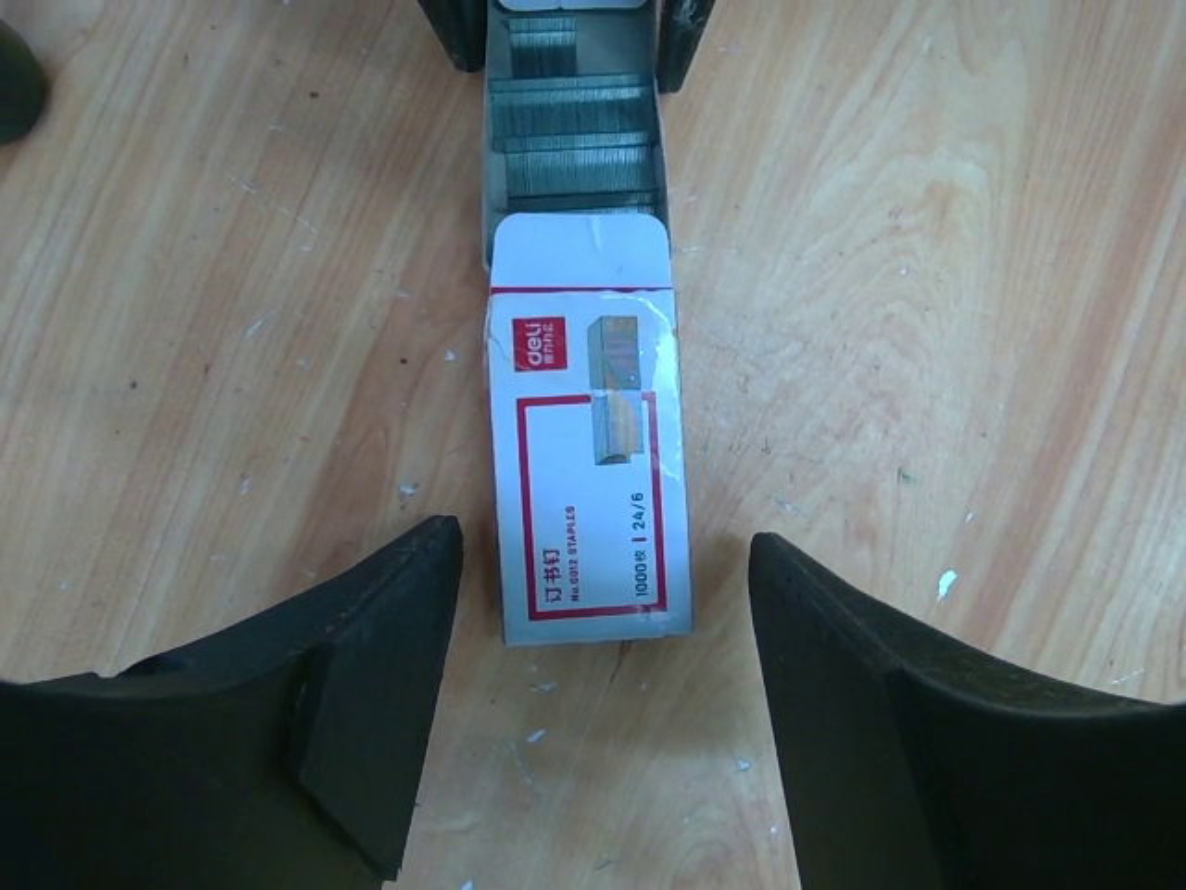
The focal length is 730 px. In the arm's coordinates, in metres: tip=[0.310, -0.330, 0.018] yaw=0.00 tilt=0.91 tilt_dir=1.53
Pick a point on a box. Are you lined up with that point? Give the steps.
Box: pixel (582, 351)
Spot straight below the gripper: (600, 541)
Gap right in the image ≈ -0.005 m
Gap up in the image ≈ 0.038 m
Image right, in the arm's axes = (cos(yaw), sin(yaw)) = (cos(0.00), sin(0.00)) = (1.000, 0.000)
Image up, in the arm's axes = (-sin(yaw), cos(yaw)) = (0.000, 1.000)
Move = gap right * image right + gap up * image up = -0.005 * (1.000, 0.000) + 0.038 * (0.000, 1.000) = (-0.005, 0.038) m
Target = tip + move = (0.310, -0.330) + (-0.005, 0.038) = (0.305, -0.292) m
Length of the move = sqrt((-0.005)^2 + 0.038^2) = 0.038 m
Lined up (within 0.02 m)? 0.038 >= 0.02, so no
